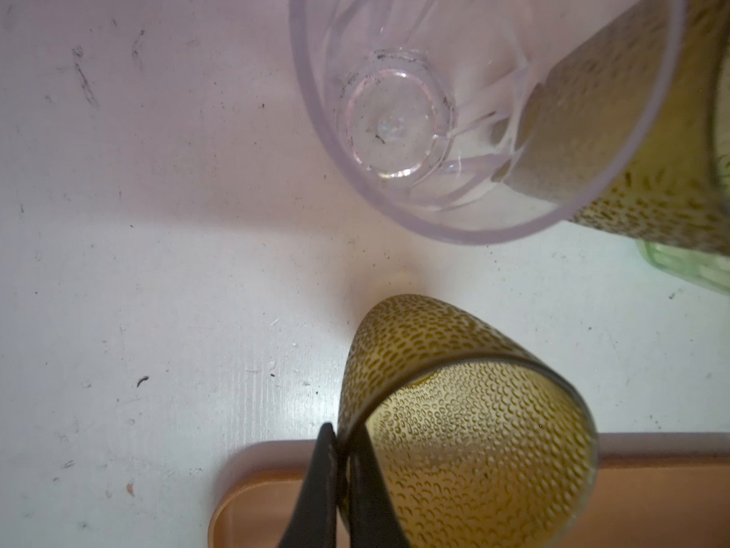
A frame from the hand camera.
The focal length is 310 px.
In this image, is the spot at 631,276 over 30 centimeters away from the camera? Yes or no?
No.
